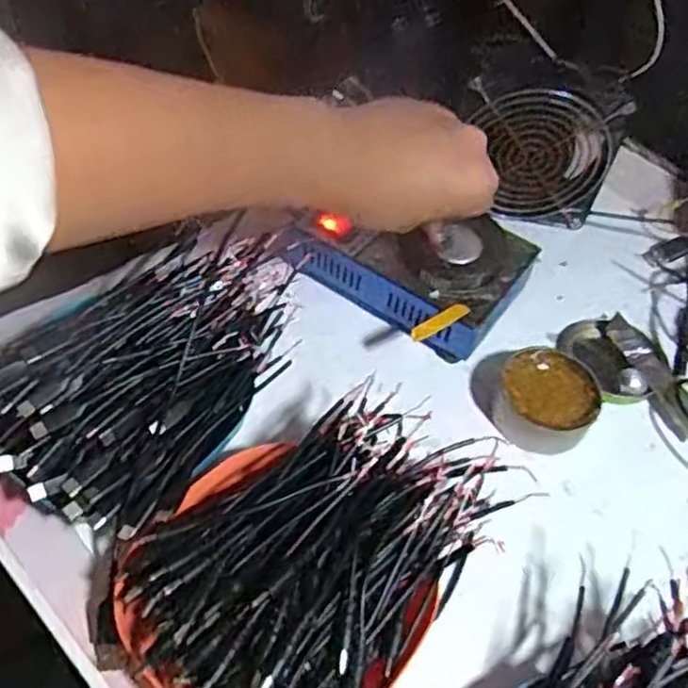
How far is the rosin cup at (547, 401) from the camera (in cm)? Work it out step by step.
Endpoints: (493, 403), (602, 403)
Real size ≈ 6.9 cm
Apparent size = 602 − 493 = 109 px
Focal length ≈ 740 px
Depth = focal length × real size ÷ apparent size = 740 × 6.9 ÷ 109 = 46.8 cm
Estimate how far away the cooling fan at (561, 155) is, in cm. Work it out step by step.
Endpoints: (470, 115), (631, 114)
Real size ≈ 11.9 cm
Apparent size = √((631 − 470)² + (115 − 114)²) = 161 px
Depth = focal length × real size ÷ apparent size = 740 × 11.9 ÷ 161 = 54.7 cm
